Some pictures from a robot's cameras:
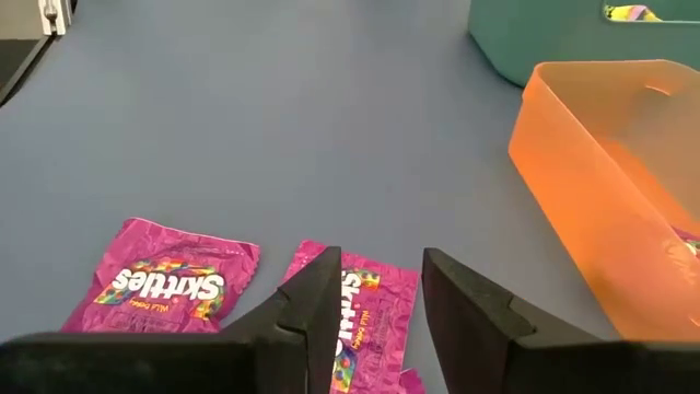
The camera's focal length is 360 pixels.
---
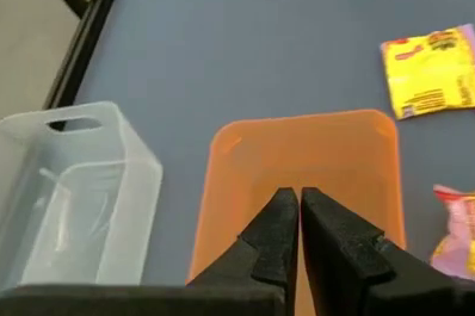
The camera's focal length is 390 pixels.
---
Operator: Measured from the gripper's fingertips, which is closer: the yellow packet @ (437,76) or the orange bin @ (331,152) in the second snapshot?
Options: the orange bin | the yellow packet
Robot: the orange bin
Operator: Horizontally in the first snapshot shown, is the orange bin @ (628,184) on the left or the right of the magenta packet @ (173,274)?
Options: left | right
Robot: right
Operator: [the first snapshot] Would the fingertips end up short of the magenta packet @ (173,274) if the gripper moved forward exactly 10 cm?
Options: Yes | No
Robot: No
